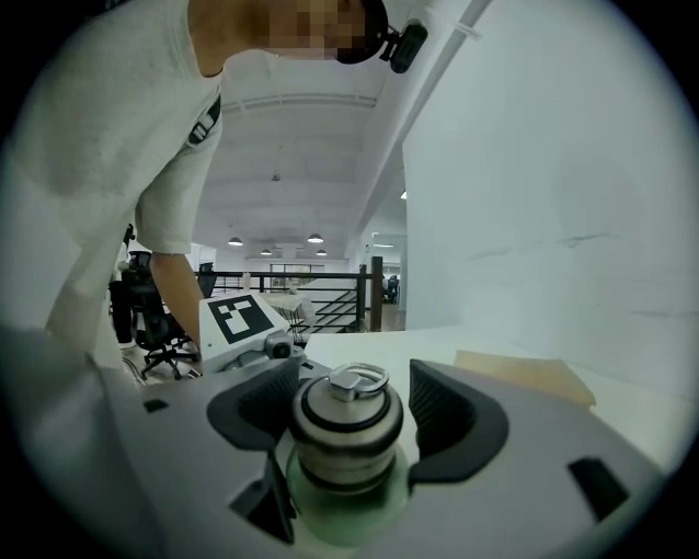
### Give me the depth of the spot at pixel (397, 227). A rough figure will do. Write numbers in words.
Four hundred eighty-four centimetres

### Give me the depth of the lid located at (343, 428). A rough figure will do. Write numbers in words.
Six centimetres

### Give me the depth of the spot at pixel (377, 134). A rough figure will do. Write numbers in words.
One hundred sixty-seven centimetres

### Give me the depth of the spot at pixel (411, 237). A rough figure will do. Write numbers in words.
One hundred twelve centimetres

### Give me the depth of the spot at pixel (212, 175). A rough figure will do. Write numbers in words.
Two hundred eighty-six centimetres

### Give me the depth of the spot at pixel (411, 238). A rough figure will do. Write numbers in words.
One hundred twelve centimetres

